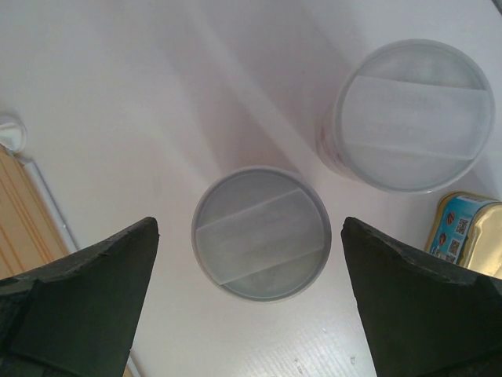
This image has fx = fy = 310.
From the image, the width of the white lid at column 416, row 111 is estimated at 0.06 m.
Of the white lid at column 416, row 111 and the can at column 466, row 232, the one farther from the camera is the can.
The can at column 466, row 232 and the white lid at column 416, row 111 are 0.12 m apart.
